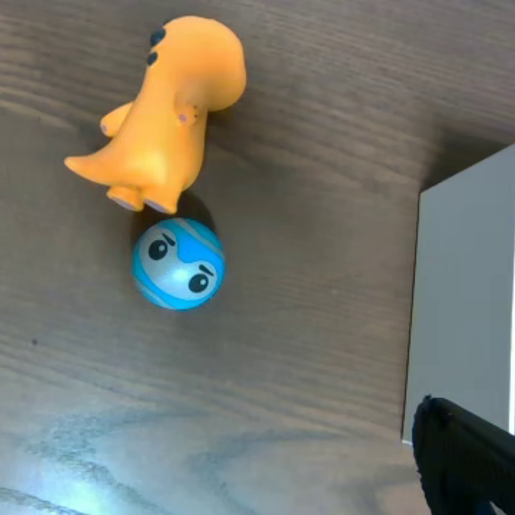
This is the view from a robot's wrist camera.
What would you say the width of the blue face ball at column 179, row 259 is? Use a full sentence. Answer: A gripper closing on the blue face ball at column 179, row 259 needs an opening of about 5 cm.
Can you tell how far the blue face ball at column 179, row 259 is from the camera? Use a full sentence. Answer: The blue face ball at column 179, row 259 sits 27 cm from the camera.
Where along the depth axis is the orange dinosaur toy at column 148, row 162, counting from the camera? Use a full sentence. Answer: The orange dinosaur toy at column 148, row 162 has a depth from the camera of 28 cm.
